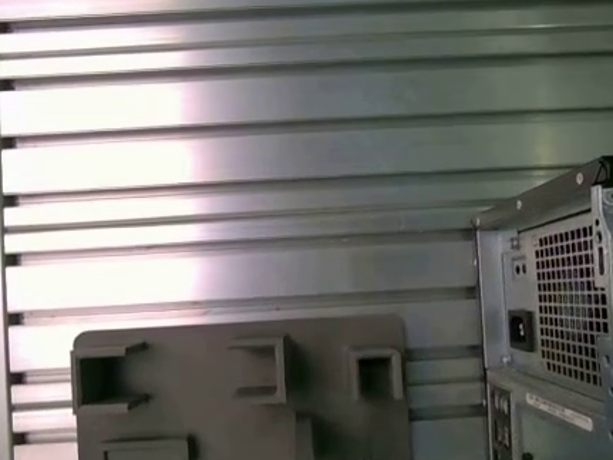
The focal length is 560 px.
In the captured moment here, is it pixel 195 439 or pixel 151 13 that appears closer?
pixel 195 439

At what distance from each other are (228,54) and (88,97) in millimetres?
99

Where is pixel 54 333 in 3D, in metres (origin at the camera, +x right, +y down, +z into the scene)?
(-0.169, 0.070, 0.374)

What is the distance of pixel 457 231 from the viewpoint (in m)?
0.382

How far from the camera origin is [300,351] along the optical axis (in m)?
0.367

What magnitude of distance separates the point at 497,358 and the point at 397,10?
245mm

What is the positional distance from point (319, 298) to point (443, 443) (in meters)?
0.128

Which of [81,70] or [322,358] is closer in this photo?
[322,358]

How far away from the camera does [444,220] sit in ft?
1.256

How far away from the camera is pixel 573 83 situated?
394 mm

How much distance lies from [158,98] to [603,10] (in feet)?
1.034

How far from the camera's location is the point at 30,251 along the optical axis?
38.1cm

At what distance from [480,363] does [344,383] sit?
0.093 m

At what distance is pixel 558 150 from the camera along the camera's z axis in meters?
0.389

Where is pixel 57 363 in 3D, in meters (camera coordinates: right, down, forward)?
(-0.167, 0.090, 0.372)

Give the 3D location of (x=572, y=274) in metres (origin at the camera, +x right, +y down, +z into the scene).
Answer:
(0.130, 0.022, 0.270)

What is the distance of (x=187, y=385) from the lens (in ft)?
1.191

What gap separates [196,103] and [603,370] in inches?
11.69

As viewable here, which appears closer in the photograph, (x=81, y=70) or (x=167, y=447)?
(x=167, y=447)

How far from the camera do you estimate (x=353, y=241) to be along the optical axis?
0.381 meters

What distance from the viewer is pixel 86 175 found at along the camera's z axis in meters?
0.386
